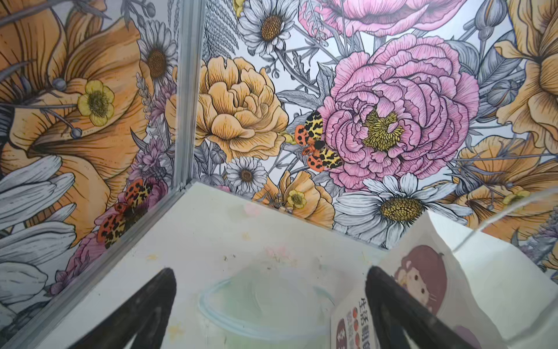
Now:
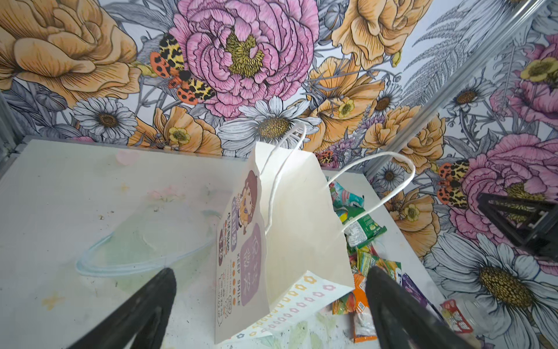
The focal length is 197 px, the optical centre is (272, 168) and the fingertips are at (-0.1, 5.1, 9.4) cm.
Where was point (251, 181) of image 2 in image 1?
[421, 259]
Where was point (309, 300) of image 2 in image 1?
out of view
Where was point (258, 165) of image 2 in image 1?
[446, 238]
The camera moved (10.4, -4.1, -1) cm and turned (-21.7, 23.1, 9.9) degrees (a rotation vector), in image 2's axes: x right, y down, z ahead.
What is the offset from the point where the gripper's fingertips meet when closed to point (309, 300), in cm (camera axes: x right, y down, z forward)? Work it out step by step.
Same point in image 1: out of view, so can't triangulate
Depth by eye ≈ 24.0 cm
Right of the camera ≈ 4.6 cm
Down from the camera ≈ 15.1 cm
From the fingertips = (right, down, depth) − fingertips = (4.6, 15.1, 24.0) − (-0.1, 5.1, 9.4) = (4.7, 10.0, 14.6) cm
Would closing now pinch that exact spot? no
